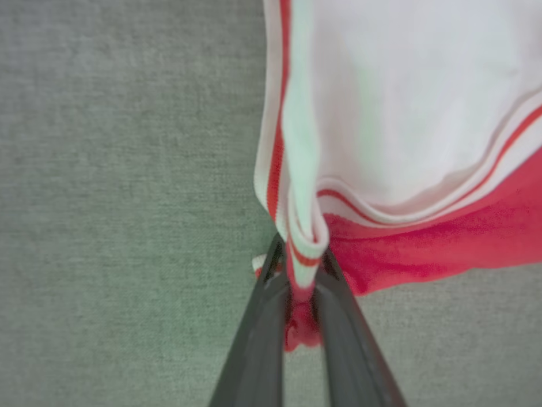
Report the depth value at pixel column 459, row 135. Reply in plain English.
The camera sees pixel column 459, row 135 at a depth of 8.1 cm.
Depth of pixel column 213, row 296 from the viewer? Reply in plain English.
The depth of pixel column 213, row 296 is 10.5 cm.
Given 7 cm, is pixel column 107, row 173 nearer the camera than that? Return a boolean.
false
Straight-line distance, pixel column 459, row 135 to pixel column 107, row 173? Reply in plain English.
The distance of pixel column 459, row 135 from pixel column 107, row 173 is about 11.1 cm.
